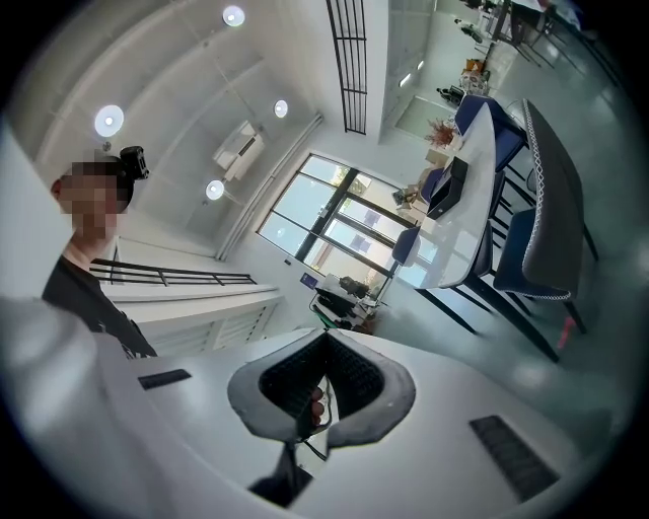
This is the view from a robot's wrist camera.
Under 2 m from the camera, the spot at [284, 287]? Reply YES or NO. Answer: NO
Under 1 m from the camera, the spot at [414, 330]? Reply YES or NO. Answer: NO
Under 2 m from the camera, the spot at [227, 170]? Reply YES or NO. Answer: NO
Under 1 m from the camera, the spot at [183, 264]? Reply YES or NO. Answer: NO
